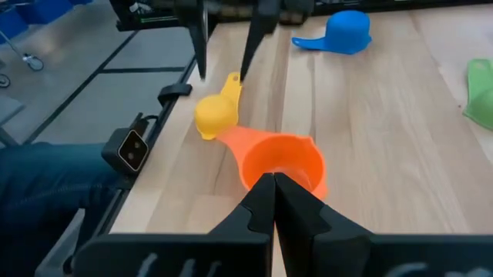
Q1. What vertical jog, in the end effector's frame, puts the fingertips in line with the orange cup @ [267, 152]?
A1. Down: 5.4 cm.

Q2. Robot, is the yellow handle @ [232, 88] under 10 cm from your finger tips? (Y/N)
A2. N.

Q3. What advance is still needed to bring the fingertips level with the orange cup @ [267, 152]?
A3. Around 15.5 cm.

